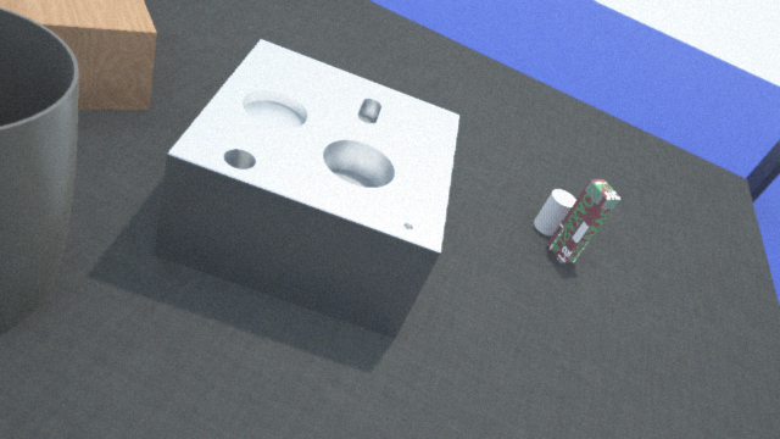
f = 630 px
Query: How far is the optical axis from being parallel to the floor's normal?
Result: 52 deg
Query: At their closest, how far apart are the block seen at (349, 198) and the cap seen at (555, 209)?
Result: 7.8 cm
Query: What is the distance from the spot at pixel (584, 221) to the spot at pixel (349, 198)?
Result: 16.8 cm
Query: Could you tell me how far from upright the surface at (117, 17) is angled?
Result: 90 deg
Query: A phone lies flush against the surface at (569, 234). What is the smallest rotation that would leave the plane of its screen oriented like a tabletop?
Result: 90 deg
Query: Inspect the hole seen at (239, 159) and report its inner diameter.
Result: 1.4 cm
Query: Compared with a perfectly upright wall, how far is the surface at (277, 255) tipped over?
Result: 0 deg
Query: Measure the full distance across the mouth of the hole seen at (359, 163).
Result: 3.6 cm
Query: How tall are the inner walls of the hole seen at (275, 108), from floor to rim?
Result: 0.6 cm
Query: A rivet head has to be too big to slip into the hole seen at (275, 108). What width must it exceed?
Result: 3.2 cm
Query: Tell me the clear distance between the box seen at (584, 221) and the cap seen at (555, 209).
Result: 0.7 cm
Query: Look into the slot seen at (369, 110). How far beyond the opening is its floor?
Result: 1.1 cm
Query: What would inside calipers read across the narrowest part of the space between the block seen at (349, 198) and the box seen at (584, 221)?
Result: 8.5 cm
